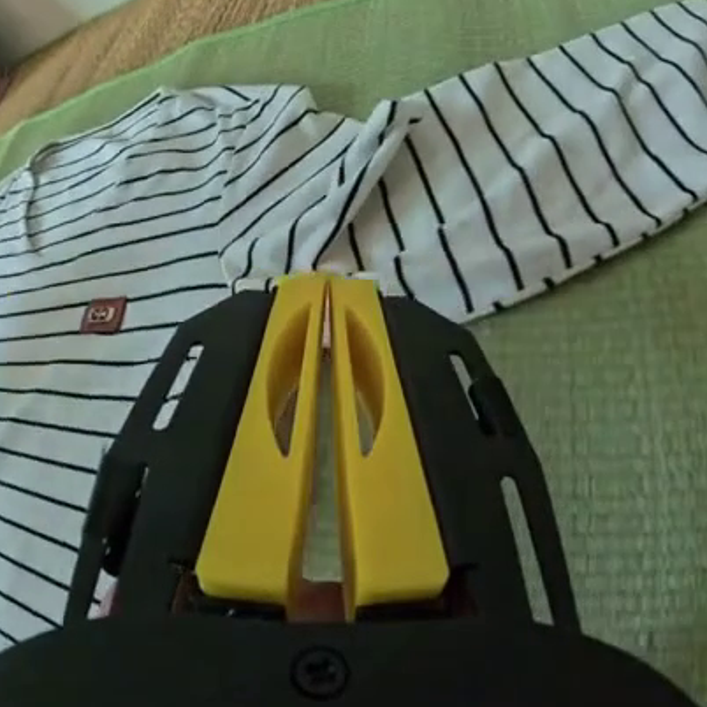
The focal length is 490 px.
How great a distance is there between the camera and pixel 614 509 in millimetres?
182

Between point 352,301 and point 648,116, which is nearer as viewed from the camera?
point 352,301

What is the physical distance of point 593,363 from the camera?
0.208 m

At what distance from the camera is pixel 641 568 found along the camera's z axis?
0.554 ft

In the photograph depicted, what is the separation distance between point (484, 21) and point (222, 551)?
40.1 centimetres

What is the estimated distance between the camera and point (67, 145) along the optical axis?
0.479 metres

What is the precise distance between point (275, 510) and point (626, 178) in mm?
250

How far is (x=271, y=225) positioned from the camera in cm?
29.8

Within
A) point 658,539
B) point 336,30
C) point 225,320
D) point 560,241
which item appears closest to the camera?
point 225,320

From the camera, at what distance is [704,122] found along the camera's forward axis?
22.0 cm

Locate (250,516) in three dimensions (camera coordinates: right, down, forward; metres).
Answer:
(-0.015, 0.024, 0.069)

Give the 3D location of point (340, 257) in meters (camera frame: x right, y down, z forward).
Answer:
(-0.007, -0.054, 0.274)

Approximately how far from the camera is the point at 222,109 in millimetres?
387

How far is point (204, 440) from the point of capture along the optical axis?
7.8 centimetres

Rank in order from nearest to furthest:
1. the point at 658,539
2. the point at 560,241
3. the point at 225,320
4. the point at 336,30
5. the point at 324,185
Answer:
the point at 225,320
the point at 658,539
the point at 560,241
the point at 324,185
the point at 336,30

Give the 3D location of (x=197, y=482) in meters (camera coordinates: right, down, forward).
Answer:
(-0.023, 0.020, 0.072)

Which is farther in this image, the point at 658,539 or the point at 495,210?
the point at 495,210

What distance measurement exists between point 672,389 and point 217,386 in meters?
0.193

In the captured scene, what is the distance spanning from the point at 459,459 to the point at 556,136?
0.792 feet

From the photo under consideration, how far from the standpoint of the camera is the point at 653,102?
23.6 cm

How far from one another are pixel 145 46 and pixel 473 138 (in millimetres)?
523

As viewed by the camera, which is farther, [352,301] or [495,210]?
[495,210]

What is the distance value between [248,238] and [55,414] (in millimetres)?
187
